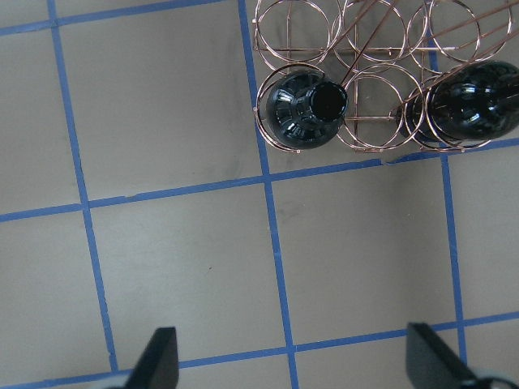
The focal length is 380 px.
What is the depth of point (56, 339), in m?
0.522
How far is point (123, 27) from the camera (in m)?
0.485
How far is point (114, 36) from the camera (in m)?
0.486
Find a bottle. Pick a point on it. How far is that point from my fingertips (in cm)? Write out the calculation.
Where the fingertips would meet: pixel (288, 330), depth ≈ 16.0 cm
Bottle: pixel (306, 104), depth ≈ 27.7 cm
Ahead = object depth − fingertip depth = 27.7 − 16.0 = 11.7 cm
Right of the fingertips ≈ 2.2 cm
Down from the fingertips ≈ -12.4 cm
Distance = √(ahead² + right² + down²) = √(11.7² + 2.2² + (-12.4)²) = 17.2 cm
